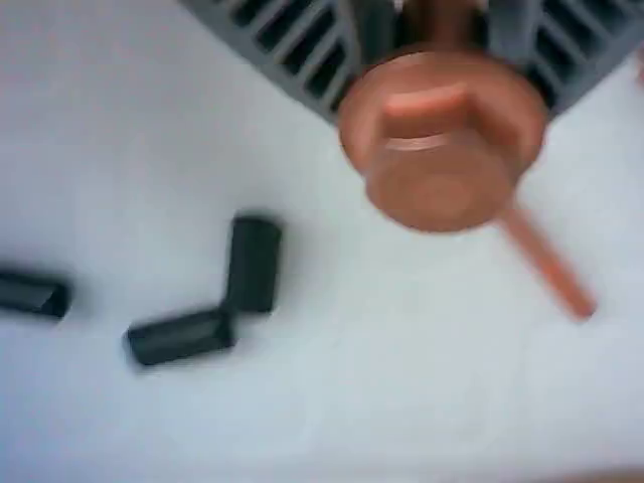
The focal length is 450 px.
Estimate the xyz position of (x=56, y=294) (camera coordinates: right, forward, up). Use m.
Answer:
(-0.178, 0.308, -0.035)

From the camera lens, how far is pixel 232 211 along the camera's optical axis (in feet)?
1.092

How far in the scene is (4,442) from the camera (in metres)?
0.291

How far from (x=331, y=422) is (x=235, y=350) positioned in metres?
0.079

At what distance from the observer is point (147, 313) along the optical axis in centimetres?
31.3

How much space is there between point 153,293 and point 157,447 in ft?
0.327

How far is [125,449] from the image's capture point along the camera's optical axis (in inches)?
11.48

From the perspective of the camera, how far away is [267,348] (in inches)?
12.18

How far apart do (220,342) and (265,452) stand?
0.248ft

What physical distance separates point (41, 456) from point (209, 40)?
0.320 meters

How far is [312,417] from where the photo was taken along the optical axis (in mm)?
298

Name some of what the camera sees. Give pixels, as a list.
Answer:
- copper bolt (443, 140)

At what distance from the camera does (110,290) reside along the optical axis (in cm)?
31.7

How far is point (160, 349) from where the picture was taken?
0.288 m

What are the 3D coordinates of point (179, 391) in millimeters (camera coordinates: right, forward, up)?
(-94, 302, -99)
